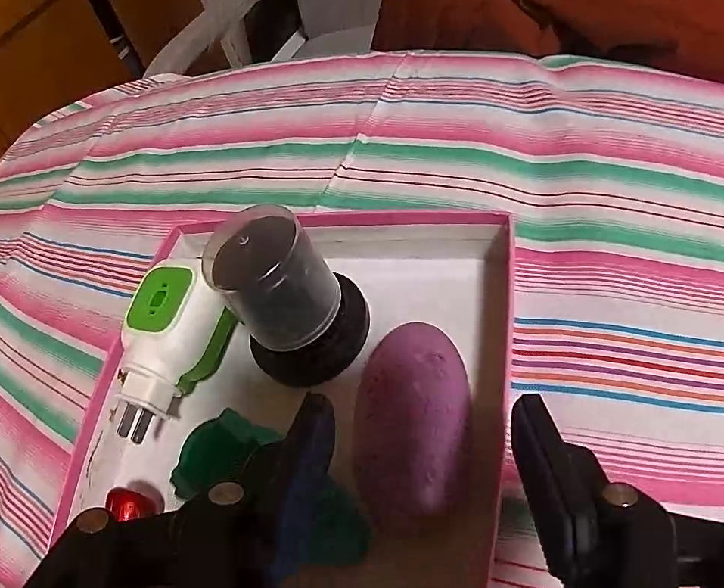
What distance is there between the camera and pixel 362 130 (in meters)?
0.29

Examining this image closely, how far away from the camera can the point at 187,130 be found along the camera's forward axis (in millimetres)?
376

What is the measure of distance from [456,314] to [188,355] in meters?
0.12

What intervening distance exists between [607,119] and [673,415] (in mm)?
187

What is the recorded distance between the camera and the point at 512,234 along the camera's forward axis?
0.18 meters

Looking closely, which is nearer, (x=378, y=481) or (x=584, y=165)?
(x=378, y=481)

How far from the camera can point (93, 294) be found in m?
0.30

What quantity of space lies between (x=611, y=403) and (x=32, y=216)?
1.778 feet

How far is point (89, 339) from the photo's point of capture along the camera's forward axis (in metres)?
0.27

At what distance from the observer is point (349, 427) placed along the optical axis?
18.6cm

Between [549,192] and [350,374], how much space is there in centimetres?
14.0

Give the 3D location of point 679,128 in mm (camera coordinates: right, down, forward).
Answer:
(194, -103, 225)

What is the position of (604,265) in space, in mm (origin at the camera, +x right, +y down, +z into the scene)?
(111, -13, 192)

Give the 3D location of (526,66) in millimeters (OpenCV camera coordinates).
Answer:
(117, -166, 295)

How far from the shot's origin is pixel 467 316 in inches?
7.71

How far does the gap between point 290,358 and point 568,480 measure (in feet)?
0.45

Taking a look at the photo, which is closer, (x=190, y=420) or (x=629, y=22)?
(x=190, y=420)

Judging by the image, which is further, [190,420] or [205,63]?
[205,63]

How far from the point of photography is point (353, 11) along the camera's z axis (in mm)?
801

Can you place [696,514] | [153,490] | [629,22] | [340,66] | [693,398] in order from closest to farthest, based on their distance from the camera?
[696,514] < [693,398] < [153,490] < [629,22] < [340,66]

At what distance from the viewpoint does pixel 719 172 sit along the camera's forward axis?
20.0 centimetres

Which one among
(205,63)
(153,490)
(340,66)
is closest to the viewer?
(153,490)

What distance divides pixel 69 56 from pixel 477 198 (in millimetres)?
1051
